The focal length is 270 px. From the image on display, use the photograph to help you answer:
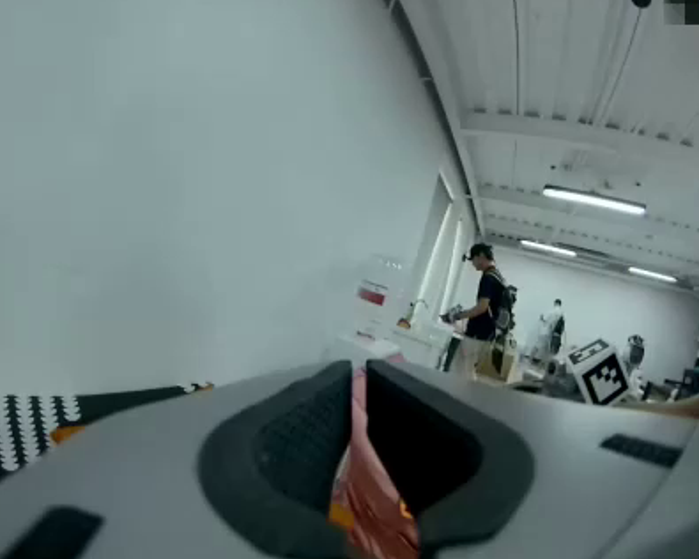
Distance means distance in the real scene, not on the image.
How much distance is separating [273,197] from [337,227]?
0.448 meters

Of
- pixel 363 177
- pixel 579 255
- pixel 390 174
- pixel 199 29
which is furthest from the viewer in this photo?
pixel 579 255

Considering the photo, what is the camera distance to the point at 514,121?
6.245 feet

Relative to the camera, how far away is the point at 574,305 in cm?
403.6

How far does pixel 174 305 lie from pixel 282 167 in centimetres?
60.3

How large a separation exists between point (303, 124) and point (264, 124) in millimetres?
195

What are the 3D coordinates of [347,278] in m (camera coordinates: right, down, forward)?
(-0.010, -0.004, 1.558)

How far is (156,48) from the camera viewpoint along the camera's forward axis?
429 mm

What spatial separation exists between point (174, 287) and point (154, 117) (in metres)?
0.483

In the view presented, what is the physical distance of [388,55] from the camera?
1217 millimetres

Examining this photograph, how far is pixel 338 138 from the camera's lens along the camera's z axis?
112.2cm

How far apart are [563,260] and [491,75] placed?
4.007 m

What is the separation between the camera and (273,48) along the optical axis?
2.249ft

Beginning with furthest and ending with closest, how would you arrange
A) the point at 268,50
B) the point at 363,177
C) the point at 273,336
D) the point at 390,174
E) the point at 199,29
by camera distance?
the point at 390,174, the point at 363,177, the point at 273,336, the point at 268,50, the point at 199,29

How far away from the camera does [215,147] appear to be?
68.3 cm

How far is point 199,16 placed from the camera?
462 millimetres

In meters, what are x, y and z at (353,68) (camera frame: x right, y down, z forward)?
(0.013, -1.002, 1.029)

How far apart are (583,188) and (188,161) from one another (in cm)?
407.7

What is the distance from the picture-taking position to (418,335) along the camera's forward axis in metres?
2.179

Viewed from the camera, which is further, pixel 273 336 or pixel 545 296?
pixel 545 296

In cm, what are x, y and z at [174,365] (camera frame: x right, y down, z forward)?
(-57.6, 30.0, 79.9)

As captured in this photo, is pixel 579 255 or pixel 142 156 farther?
pixel 579 255

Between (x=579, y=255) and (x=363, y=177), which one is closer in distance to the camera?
(x=363, y=177)
